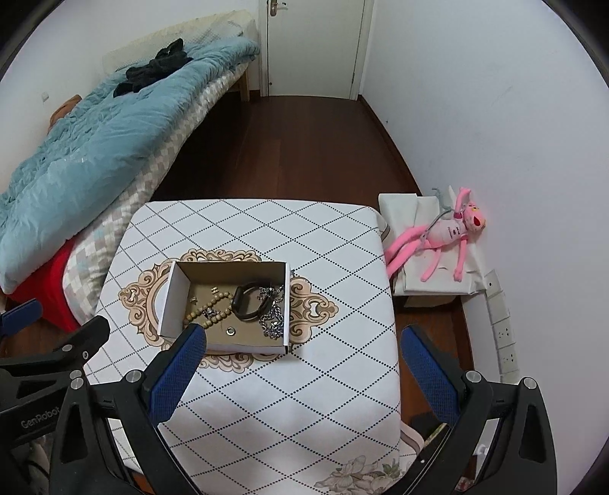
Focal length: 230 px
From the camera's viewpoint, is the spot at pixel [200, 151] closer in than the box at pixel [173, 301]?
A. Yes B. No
B
